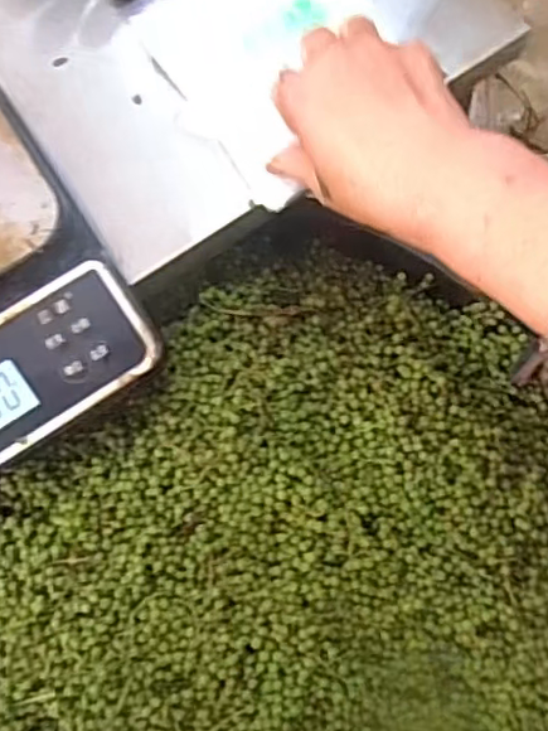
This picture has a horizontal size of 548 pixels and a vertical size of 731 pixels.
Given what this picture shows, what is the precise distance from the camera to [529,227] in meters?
0.269

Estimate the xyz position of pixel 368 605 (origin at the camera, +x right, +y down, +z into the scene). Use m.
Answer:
(0.047, 0.117, 0.366)

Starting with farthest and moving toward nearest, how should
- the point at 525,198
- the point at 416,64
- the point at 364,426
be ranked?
the point at 364,426
the point at 416,64
the point at 525,198

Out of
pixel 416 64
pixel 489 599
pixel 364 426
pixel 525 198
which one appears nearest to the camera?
pixel 525 198

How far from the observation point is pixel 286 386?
40.4 cm

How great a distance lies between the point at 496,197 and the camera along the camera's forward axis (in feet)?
0.903

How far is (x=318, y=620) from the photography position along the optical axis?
363mm

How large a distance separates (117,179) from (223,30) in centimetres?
10.7

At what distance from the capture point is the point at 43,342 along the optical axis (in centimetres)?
37.1

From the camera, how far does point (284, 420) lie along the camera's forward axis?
0.397 m

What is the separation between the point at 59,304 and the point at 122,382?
0.048 m

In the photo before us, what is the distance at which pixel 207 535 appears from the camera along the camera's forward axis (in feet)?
1.255

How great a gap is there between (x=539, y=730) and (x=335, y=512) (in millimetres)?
141

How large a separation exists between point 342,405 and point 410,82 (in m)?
0.168

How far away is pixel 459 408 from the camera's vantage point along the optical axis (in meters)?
0.397

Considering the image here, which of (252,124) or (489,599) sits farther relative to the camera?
(252,124)

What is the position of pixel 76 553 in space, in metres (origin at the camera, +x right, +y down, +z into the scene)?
(-0.097, 0.094, 0.386)

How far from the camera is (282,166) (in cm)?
39.5

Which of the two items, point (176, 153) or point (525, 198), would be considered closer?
point (525, 198)

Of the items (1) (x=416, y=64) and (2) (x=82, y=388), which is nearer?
(1) (x=416, y=64)

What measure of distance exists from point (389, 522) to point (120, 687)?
0.493 ft

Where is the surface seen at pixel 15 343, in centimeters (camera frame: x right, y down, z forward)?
(-12.2, -1.0, 37.2)

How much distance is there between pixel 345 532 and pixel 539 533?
98mm
